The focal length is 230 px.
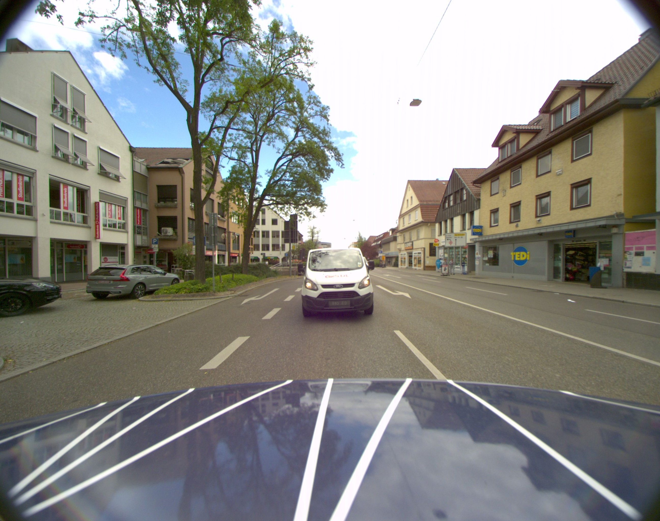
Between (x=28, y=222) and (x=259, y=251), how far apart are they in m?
45.5

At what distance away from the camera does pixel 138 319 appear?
7415 mm

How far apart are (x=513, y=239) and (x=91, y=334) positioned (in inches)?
915

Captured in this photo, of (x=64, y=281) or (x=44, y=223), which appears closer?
(x=44, y=223)

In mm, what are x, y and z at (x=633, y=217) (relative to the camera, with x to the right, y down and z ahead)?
(14215, -2166, 10899)

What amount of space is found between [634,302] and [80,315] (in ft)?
66.8

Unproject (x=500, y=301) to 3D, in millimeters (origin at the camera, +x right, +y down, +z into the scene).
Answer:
(6390, 1455, 8750)

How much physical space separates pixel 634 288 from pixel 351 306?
46.0ft

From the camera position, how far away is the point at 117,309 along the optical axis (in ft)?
30.0

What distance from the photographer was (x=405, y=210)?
4287cm

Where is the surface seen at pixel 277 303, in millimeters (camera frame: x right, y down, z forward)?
(-2165, 1661, 9417)

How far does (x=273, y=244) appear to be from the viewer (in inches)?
2339

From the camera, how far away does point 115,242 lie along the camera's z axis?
1925 centimetres

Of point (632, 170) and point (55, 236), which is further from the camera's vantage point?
point (55, 236)

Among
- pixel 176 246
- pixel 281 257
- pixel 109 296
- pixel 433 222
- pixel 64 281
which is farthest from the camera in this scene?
pixel 281 257

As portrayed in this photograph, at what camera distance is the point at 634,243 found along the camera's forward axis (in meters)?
10.5

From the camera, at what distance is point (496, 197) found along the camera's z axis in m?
19.4

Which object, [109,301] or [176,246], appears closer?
[109,301]

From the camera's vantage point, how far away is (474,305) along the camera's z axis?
785 cm

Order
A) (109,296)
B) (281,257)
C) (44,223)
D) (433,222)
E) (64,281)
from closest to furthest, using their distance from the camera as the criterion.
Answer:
(109,296), (44,223), (64,281), (433,222), (281,257)

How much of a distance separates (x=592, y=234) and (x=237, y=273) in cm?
2313

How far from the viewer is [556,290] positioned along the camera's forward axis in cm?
1173

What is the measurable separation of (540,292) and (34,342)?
18.4 m
